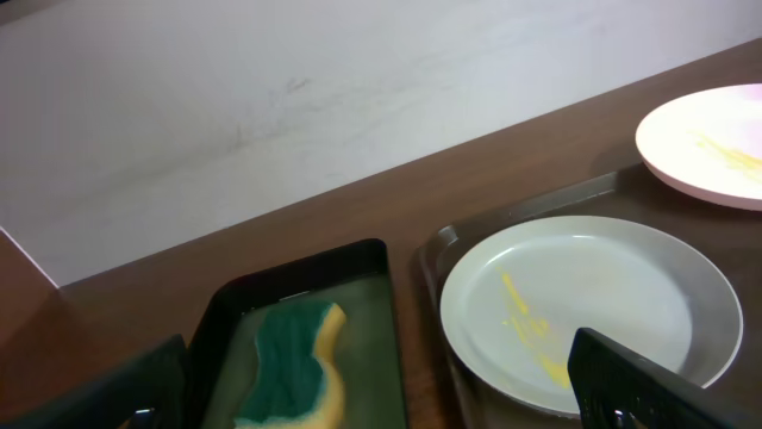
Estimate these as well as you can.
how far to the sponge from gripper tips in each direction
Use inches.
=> 2.3 in left, 6.0 in down, 4.2 in forward
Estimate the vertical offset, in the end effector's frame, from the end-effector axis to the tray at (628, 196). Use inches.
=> 3.0 in down
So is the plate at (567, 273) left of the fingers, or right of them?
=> right
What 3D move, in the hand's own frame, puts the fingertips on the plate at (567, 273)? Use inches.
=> 6.0 in right, 4.4 in down, 7.6 in forward
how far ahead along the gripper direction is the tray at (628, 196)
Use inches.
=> 10.9 in
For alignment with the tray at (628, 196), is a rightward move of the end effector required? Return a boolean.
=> true
